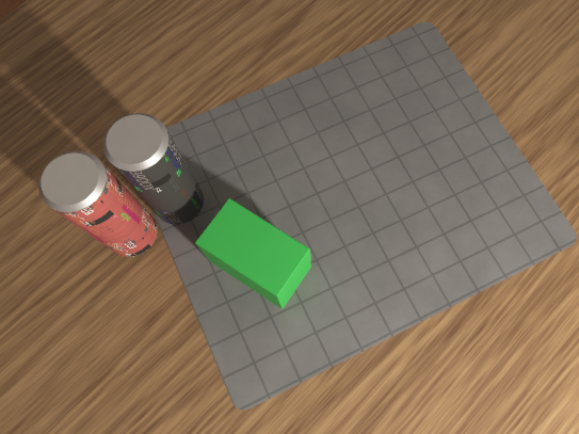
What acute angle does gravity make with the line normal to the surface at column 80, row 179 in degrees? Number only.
0
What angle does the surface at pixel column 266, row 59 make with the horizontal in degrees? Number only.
0
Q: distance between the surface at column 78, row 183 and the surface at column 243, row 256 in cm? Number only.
14
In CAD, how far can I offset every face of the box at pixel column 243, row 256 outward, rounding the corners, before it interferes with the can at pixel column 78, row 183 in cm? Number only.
6
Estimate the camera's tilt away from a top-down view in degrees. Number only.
21
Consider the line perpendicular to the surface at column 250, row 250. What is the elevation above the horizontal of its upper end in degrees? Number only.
90
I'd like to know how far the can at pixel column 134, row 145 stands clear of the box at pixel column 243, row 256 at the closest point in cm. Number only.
4
